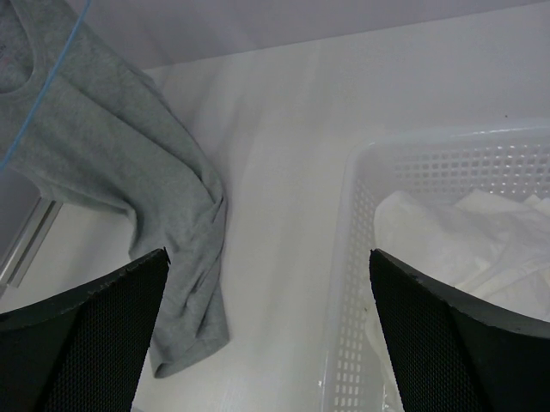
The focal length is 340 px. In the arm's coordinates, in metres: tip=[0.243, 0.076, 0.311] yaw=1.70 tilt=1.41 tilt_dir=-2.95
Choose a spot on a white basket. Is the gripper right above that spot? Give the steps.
White basket: at (438, 165)
Spot straight below the gripper: (359, 338)
Error right in the picture ≈ 0.116 m
Error up in the picture ≈ 0.180 m
Picture right, in the arm's axes = (cos(yaw), sin(yaw)) = (cos(1.70), sin(1.70)) = (-0.129, 0.992)
Picture up, in the arm's axes = (-sin(yaw), cos(yaw)) = (-0.992, -0.129)
Move = error right * picture right + error up * picture up = 0.116 * (-0.129, 0.992) + 0.180 * (-0.992, -0.129) = (-0.194, 0.092) m
New position = tip + move = (0.243, 0.076) + (-0.194, 0.092) = (0.049, 0.168) m
Distance to move = sqrt((-0.194)^2 + 0.092^2) = 0.215 m
Lined up (within 0.02 m)? 0.215 >= 0.02, so no
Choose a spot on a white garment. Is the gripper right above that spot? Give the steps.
White garment: at (484, 245)
Spot straight below the gripper: (359, 338)
Error right in the picture ≈ 0.123 m
Error up in the picture ≈ 0.057 m
Picture right, in the arm's axes = (cos(yaw), sin(yaw)) = (cos(1.70), sin(1.70)) = (-0.129, 0.992)
Picture up, in the arm's axes = (-sin(yaw), cos(yaw)) = (-0.992, -0.129)
Move = error right * picture right + error up * picture up = 0.123 * (-0.129, 0.992) + 0.057 * (-0.992, -0.129) = (-0.072, 0.115) m
New position = tip + move = (0.243, 0.076) + (-0.072, 0.115) = (0.171, 0.191) m
Distance to move = sqrt((-0.072)^2 + 0.115^2) = 0.136 m
Lined up (within 0.02 m)? 0.136 >= 0.02, so no
